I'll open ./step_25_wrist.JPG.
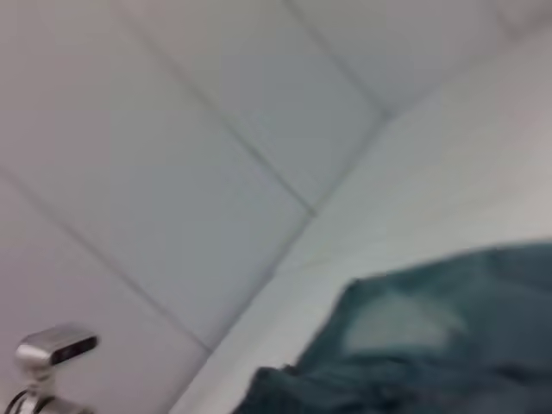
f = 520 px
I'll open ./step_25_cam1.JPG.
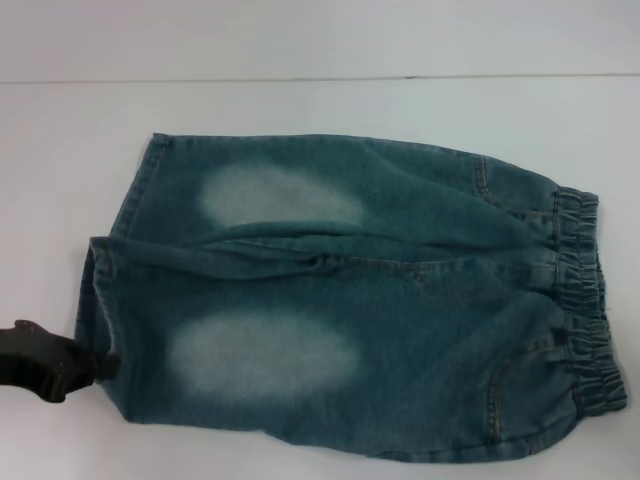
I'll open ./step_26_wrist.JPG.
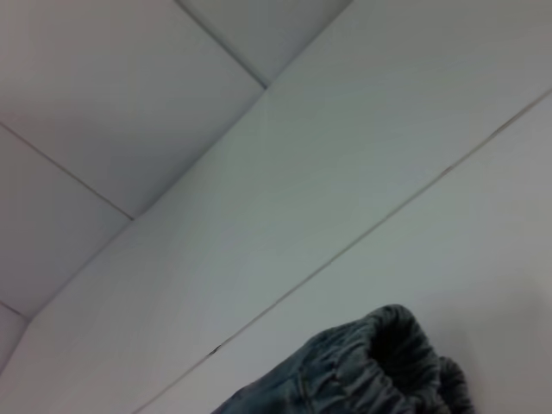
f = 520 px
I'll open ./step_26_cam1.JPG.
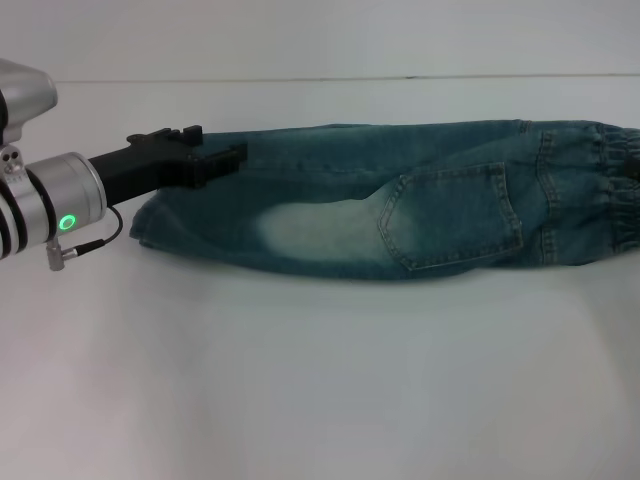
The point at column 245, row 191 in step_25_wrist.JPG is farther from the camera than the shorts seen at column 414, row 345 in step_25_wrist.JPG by 0.644 m.
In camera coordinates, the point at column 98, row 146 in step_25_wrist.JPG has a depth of 1.014 m.
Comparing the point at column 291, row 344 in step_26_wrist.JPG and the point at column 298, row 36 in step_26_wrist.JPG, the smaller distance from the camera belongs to the point at column 291, row 344 in step_26_wrist.JPG.
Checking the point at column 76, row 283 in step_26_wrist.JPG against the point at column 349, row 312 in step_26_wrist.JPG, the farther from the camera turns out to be the point at column 76, row 283 in step_26_wrist.JPG.
